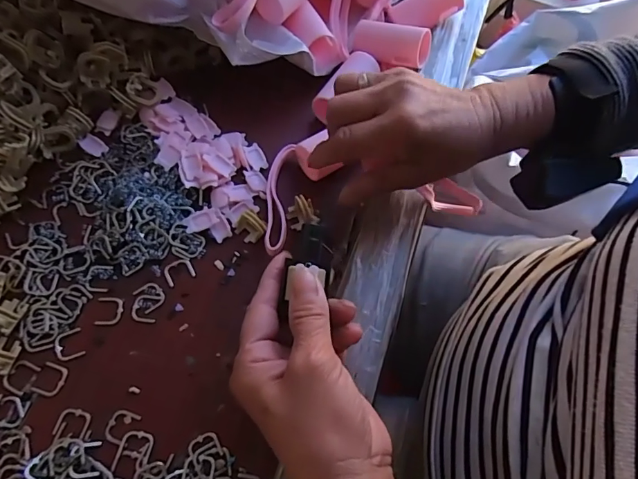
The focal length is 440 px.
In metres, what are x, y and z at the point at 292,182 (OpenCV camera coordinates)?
(-0.022, -0.047, 0.361)

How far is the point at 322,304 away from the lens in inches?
8.74

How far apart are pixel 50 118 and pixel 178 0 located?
0.435 ft

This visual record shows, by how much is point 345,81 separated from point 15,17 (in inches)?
9.53

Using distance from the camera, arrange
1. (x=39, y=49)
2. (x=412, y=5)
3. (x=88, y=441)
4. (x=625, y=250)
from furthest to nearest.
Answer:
(x=412, y=5), (x=39, y=49), (x=88, y=441), (x=625, y=250)

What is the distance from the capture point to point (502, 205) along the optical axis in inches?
19.98

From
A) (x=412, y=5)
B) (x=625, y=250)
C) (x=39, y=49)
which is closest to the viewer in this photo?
(x=625, y=250)

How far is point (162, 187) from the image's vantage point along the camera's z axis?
329mm

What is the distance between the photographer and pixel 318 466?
18.5 centimetres

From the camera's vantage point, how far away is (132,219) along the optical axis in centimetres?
31.5

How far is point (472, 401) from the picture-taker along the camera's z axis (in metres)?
0.293

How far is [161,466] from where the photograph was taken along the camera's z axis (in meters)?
0.262

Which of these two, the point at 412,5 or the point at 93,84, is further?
the point at 412,5

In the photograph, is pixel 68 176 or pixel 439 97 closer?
pixel 439 97

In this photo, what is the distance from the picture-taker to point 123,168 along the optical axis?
0.332m

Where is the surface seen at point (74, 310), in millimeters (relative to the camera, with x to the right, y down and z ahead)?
(-164, 47, 296)

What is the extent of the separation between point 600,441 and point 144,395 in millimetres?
244

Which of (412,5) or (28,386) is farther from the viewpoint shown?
(412,5)

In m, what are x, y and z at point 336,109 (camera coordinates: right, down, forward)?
(0.011, -0.079, 0.270)

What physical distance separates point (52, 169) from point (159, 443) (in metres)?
0.214

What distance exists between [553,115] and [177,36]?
292 mm

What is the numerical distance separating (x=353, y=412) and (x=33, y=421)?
0.204 m

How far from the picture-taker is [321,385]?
19.2cm
